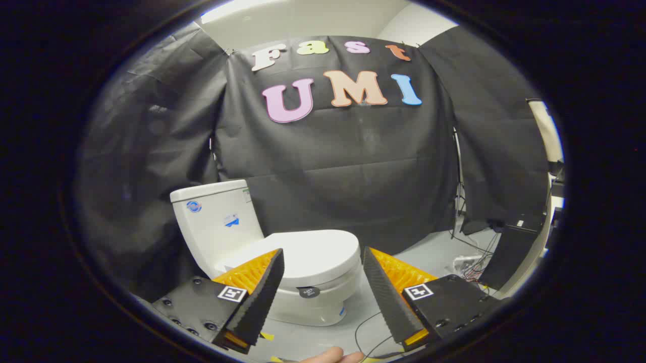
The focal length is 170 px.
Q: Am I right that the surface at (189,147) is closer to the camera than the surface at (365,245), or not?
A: Yes
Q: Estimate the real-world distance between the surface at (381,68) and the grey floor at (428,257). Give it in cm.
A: 140.3 centimetres
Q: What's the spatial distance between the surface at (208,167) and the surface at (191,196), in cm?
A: That's roughly 42.1 centimetres.
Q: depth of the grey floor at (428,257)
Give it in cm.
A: Approximately 78.7 centimetres.
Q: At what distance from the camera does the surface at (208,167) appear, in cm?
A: I'd say 72.6 centimetres.
